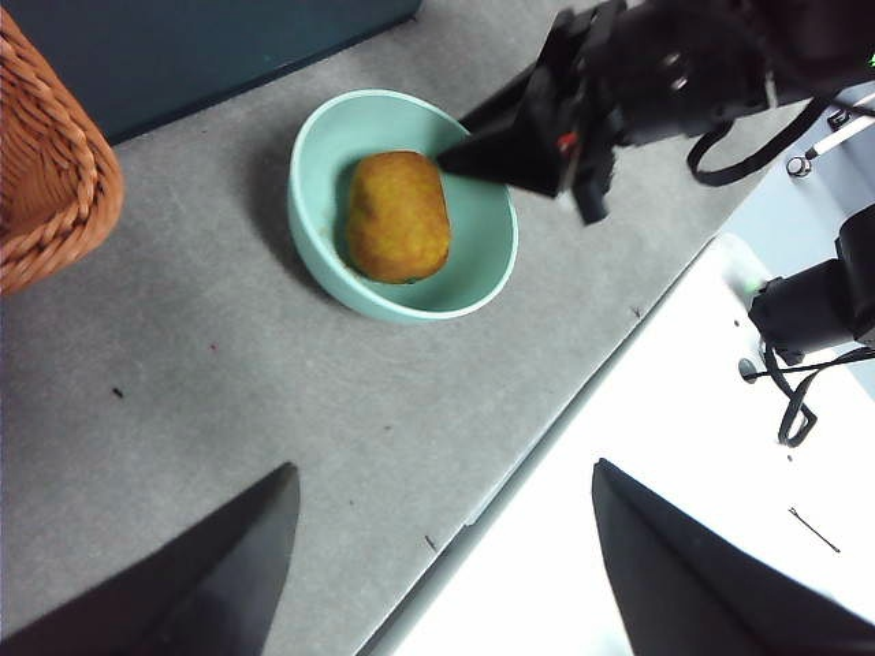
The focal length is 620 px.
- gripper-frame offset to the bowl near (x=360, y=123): Left by 0.05m / up by 0.06m / forward by 0.23m.
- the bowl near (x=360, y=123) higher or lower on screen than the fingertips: Higher.
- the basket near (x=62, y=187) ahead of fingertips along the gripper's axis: 0.12m.
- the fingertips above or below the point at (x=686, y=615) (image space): Above.
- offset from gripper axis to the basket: Left by 0.14m / up by 0.04m.
